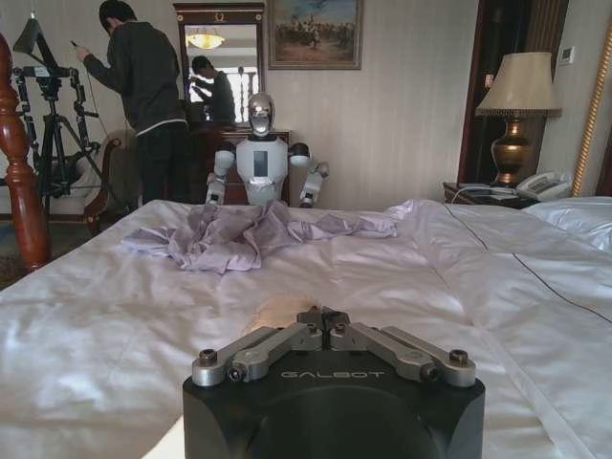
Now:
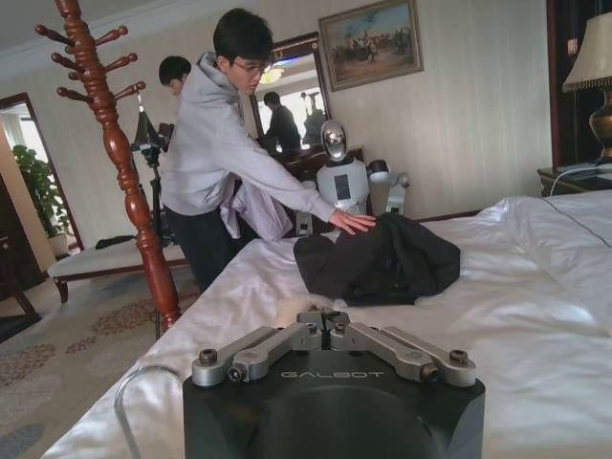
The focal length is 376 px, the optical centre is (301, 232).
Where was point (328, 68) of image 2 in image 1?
[269, 44]
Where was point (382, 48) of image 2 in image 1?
[324, 37]
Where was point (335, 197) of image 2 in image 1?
[251, 172]
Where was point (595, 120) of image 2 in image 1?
[496, 147]
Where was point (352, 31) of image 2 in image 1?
[299, 12]
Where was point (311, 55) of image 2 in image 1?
[253, 27]
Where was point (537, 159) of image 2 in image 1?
[445, 173]
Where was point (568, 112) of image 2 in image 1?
[476, 138]
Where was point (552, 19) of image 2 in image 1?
[477, 50]
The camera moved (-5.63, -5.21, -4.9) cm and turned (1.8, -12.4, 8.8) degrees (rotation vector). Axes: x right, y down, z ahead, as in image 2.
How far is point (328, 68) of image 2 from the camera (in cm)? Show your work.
Same point in image 1: (269, 44)
Lens distortion: small
Corrected for the turn = (269, 44) rotated by (-1.8, 12.4, -8.8) degrees = (323, 60)
Disparity in y = 60 - 68 = -8 px, too small to triangulate
Estimated depth ~ 330.8 cm
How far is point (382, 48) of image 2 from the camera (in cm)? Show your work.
Same point in image 1: (324, 37)
Lens distortion: small
Corrected for the turn = (324, 37) rotated by (-1.8, 12.4, -8.8) degrees = (376, 39)
Disparity in y = 39 - 48 = -9 px, too small to triangulate
Estimated depth ~ 318.5 cm
